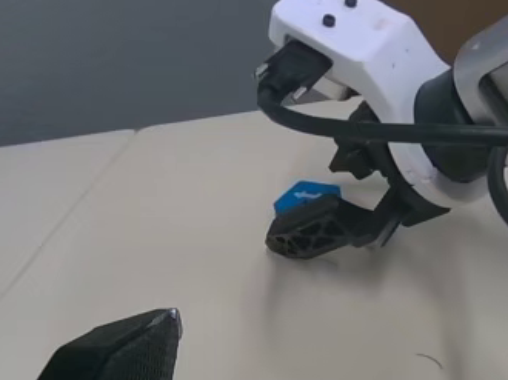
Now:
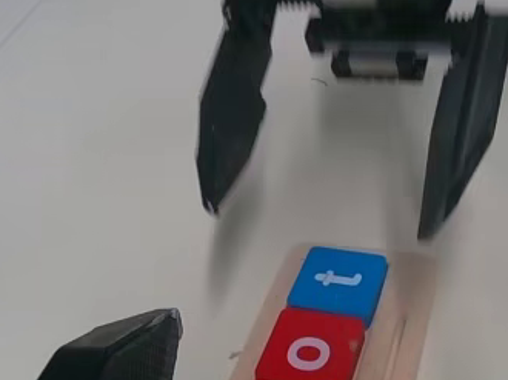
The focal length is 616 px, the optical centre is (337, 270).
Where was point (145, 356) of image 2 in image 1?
on the gripper
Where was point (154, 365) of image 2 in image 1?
on the gripper
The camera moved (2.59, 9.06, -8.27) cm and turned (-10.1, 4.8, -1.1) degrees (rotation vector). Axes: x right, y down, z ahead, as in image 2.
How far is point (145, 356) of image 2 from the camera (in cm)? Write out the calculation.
Same point in image 1: it moves with the camera, so can't triangulate
Depth ~ 8.8 cm
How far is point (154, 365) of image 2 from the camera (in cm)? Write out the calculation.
Same point in image 1: it moves with the camera, so can't triangulate
Depth ~ 9.3 cm
